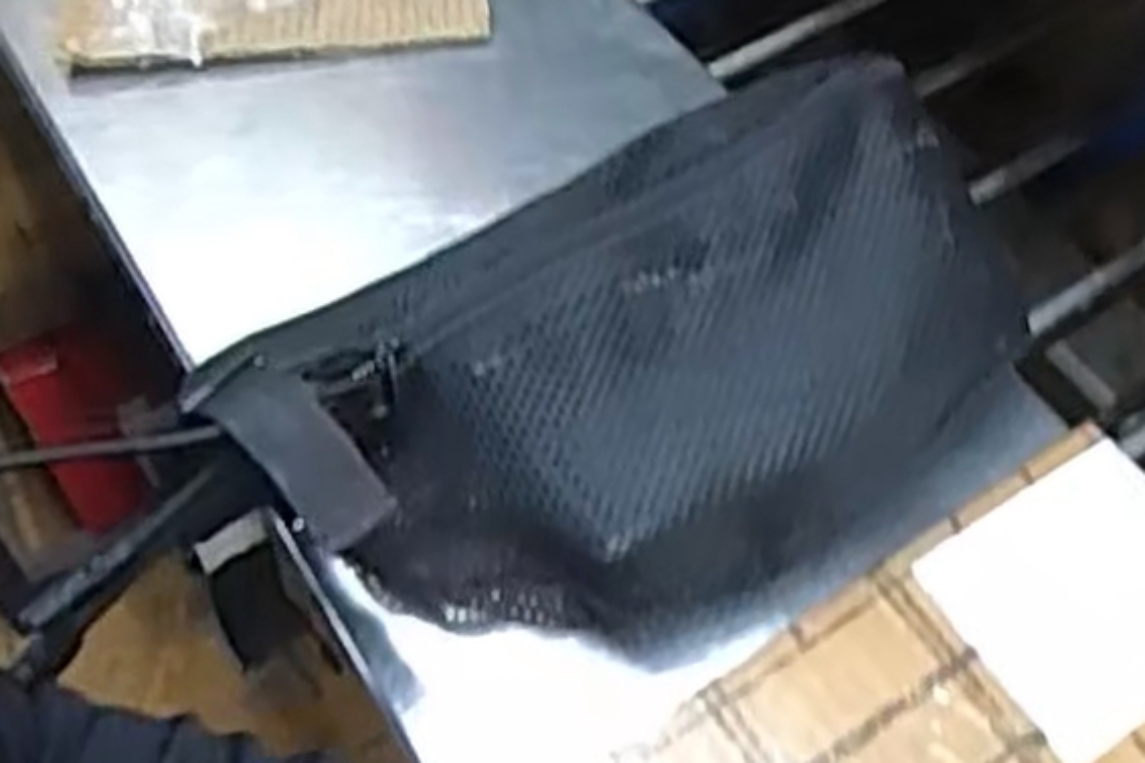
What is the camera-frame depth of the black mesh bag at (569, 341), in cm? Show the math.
Edge pixels: (285, 513), (964, 160)
Real size across the line of sight: about 23.9 cm
Apparent size = sqrt((964 - 285)^2 + (513 - 160)^2) = 765 px
Focal length: about 1490 px
Depth = focal length * real size / apparent size = 1490 * 23.9 / 765 = 46.6 cm
